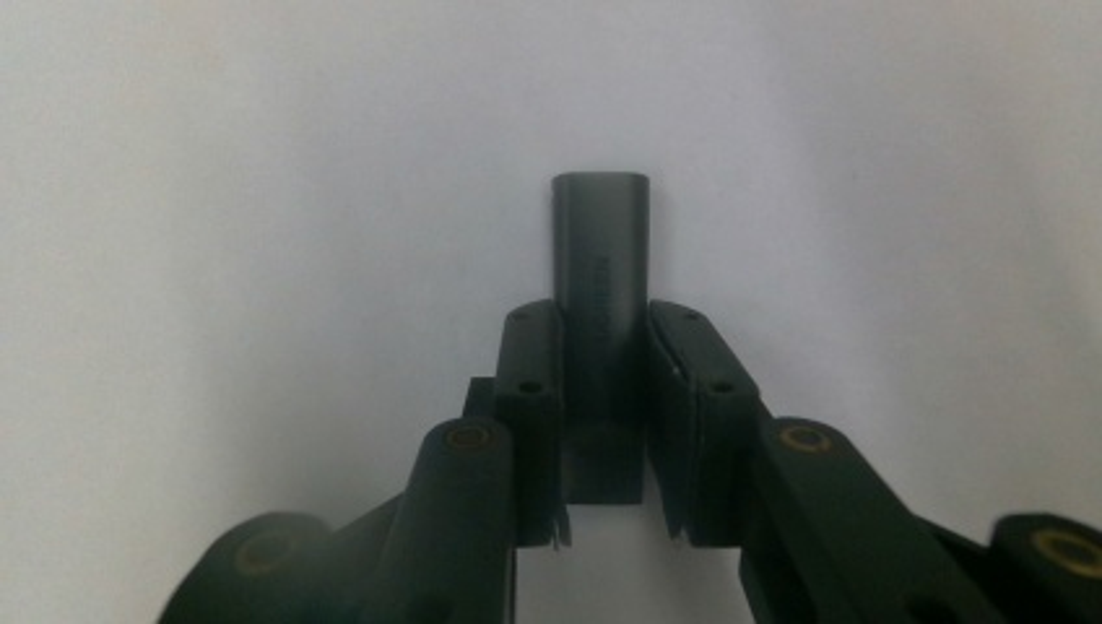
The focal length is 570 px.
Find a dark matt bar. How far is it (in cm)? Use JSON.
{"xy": [601, 211], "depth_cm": 8.9}
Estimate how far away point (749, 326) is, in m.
0.112
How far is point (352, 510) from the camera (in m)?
0.116
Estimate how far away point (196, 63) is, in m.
0.125
